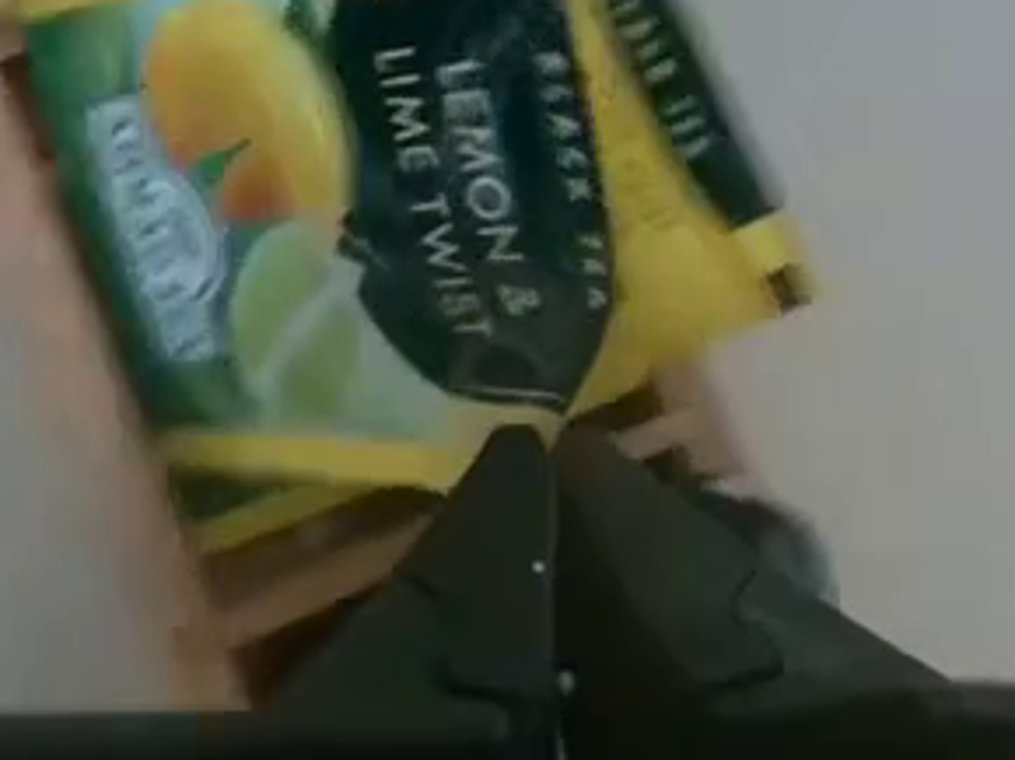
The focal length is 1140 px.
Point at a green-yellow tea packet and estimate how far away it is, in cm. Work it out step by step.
Pixel: (313, 106)
Opposite edges: (97, 279), (585, 105)
Span in the image = √((585 - 97)² + (279 - 105)²) = 518 px
Physical span ≈ 6.1 cm
Distance = focal length × physical span / span in the image = 1140 × 6.1 / 518 = 13.4 cm
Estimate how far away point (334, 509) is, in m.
0.135
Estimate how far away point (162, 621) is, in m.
0.134
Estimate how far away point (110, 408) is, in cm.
13.5
